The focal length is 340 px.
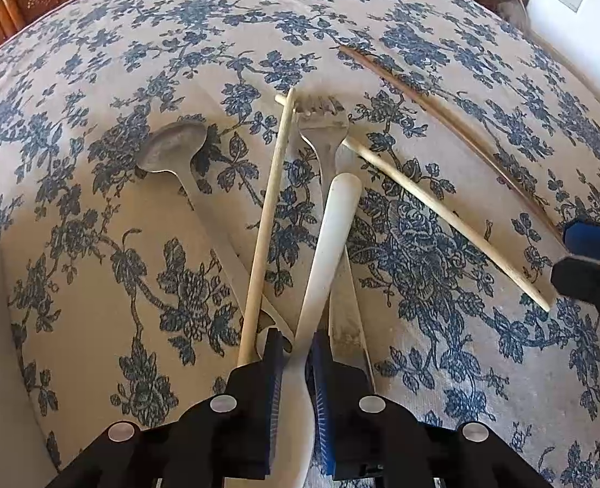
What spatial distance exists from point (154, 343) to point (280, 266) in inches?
2.58

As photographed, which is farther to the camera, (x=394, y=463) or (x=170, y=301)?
(x=170, y=301)

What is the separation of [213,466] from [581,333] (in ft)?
0.608

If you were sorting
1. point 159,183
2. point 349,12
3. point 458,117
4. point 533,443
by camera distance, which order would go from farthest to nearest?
point 349,12, point 458,117, point 159,183, point 533,443

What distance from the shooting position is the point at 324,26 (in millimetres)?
240

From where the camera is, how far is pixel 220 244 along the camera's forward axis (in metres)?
0.151

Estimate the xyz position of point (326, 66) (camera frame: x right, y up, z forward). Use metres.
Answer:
(0.018, 0.125, 0.212)

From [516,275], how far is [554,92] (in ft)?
0.715

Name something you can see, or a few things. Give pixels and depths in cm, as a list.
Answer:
- metal spoon (172,148): 17.5 cm
- dark brown chopstick (442,121): 18.8 cm
- pale chopstick (267,223): 15.1 cm
- white plastic spoon (327,241): 14.8 cm
- metal fork (325,127): 17.8 cm

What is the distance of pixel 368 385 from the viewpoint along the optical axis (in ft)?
0.286

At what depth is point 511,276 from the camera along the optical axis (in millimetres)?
142

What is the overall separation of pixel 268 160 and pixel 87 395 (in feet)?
0.488

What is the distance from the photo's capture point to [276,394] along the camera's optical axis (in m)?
0.088

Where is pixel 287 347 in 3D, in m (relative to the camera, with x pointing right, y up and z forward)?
(-0.005, -0.041, 0.130)

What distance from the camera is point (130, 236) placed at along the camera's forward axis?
0.153 m

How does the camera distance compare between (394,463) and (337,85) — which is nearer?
(394,463)

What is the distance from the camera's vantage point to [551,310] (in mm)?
135

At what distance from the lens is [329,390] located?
0.276ft
